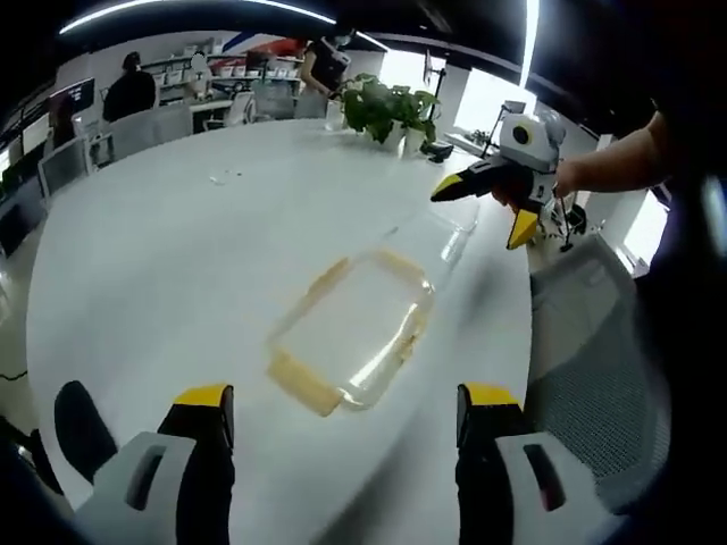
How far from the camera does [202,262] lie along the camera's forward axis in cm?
23.5

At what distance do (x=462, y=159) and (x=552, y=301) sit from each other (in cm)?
106.8

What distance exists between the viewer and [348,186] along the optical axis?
1.497ft

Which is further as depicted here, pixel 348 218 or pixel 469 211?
pixel 469 211

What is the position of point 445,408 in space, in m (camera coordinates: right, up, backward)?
(0.076, -0.114, -0.173)

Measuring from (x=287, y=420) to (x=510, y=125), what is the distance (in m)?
0.376

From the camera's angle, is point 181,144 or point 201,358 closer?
point 201,358

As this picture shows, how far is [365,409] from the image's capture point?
0.539ft

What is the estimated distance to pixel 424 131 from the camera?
72.3cm

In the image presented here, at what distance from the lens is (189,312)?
0.614ft

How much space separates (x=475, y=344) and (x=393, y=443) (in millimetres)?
141

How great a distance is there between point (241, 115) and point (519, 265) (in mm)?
2952

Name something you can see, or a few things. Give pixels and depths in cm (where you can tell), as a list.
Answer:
- big white desk (170, 261): 22.5 cm
- clear plastic container (352, 328)
- leafy plant (381, 109): 66.1 cm

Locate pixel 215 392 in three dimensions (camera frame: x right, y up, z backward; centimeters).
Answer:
(-6.3, -5.2, -8.5)

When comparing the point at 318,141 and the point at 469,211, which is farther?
the point at 318,141

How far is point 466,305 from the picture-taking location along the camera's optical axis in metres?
0.273

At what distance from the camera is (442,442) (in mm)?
150

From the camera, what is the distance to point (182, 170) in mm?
415
